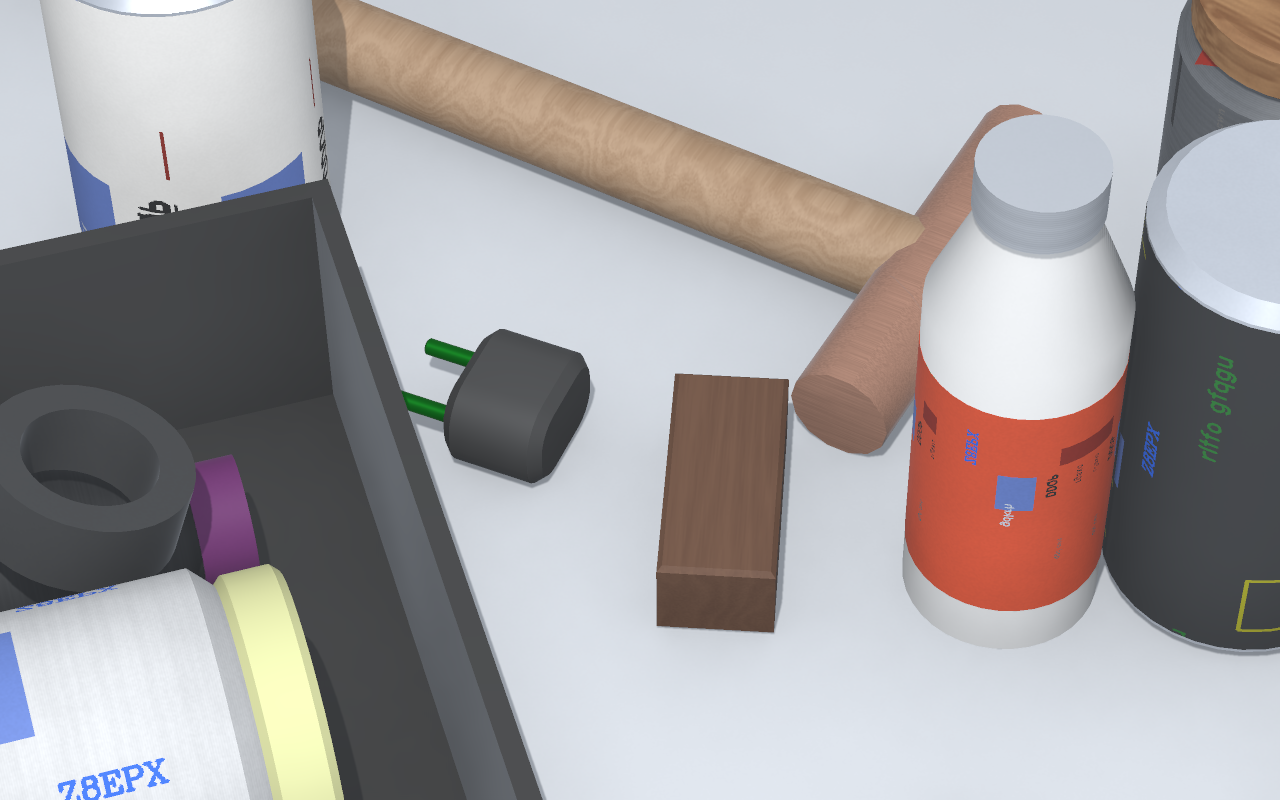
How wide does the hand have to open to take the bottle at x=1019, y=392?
~47 mm.
